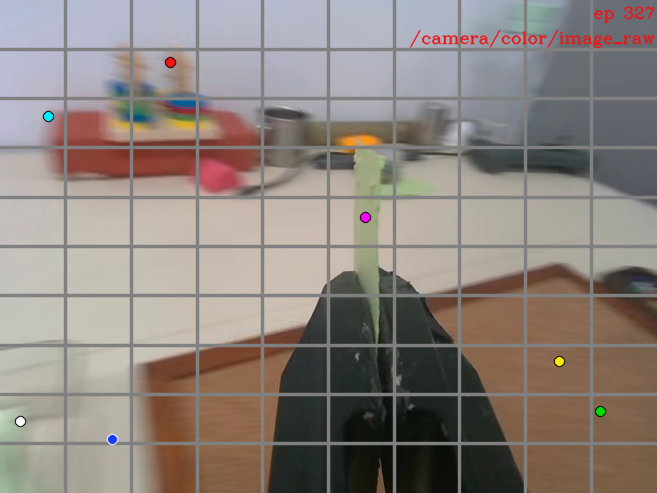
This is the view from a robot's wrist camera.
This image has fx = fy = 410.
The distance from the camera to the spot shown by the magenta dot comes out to 8 cm.
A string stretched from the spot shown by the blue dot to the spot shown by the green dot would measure 29 cm.
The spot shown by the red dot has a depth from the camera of 51 cm.
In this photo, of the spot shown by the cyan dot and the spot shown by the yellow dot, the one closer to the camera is the spot shown by the yellow dot.
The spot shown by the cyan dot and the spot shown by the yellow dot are 64 cm apart.
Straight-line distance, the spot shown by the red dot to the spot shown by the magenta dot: 53 cm.
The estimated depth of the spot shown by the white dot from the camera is 21 cm.
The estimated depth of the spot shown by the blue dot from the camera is 21 cm.
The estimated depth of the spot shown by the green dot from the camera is 26 cm.
